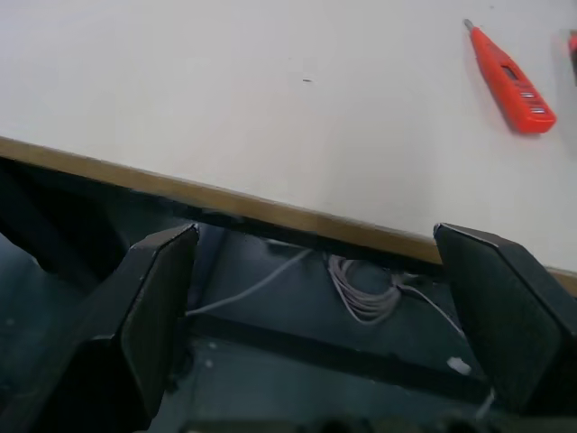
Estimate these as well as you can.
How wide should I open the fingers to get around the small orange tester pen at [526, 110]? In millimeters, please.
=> About 20 mm
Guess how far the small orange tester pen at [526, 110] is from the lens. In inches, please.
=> About 7.4 in
